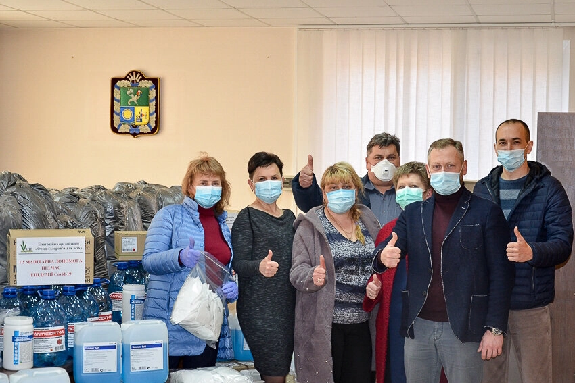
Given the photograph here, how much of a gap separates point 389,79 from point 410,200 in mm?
3415

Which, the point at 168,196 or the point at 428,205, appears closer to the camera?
the point at 428,205

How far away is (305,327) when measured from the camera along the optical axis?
9.21 ft

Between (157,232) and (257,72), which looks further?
(257,72)

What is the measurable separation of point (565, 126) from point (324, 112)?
105 inches

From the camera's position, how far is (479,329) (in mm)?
2549

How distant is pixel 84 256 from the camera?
2.55m

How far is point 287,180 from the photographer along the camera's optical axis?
6371 mm

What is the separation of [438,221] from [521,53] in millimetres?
3934

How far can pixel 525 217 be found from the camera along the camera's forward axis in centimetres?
292

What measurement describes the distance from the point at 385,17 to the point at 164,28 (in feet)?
7.45

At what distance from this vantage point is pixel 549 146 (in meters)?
4.18

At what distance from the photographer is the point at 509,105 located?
6055 millimetres

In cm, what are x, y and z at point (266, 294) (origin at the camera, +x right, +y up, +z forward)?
(-9, -44, 284)

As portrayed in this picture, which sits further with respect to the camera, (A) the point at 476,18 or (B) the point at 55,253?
(A) the point at 476,18

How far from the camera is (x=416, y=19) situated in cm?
592

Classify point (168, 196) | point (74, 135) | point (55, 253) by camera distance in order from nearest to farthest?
1. point (55, 253)
2. point (168, 196)
3. point (74, 135)

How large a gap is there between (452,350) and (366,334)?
0.40 meters

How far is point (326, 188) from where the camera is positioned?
9.66 ft

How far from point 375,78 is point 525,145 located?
11.1 feet

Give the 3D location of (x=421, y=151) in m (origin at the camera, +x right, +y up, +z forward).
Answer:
(1.27, 0.38, 6.21)

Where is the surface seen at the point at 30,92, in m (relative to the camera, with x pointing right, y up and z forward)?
(-2.77, 1.06, 7.07)

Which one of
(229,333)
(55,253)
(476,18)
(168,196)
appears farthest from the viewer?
(476,18)
